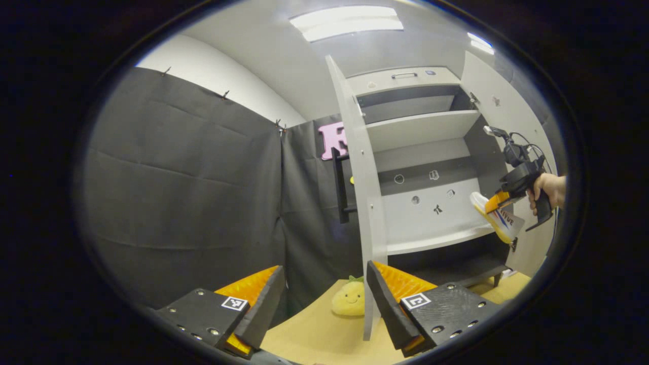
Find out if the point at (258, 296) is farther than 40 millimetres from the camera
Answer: yes
